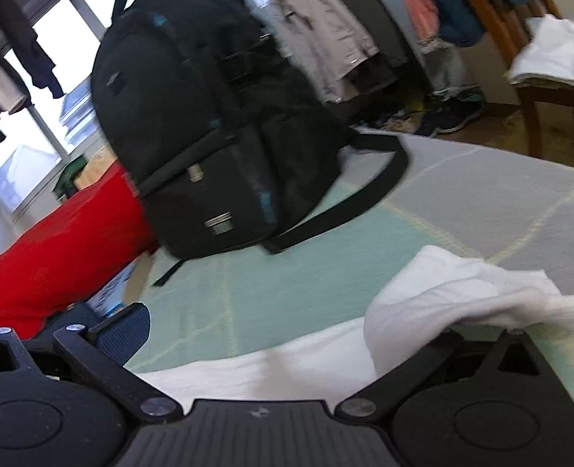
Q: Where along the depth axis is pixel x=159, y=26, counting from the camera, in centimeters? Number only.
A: 33.6
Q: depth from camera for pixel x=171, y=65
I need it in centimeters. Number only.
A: 35.8
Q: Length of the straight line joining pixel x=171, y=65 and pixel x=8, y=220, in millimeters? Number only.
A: 2826
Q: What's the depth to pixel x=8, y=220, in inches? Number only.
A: 84.2
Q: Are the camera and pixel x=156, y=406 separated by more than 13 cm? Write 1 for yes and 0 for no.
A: 0
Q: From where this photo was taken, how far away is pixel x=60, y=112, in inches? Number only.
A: 80.9
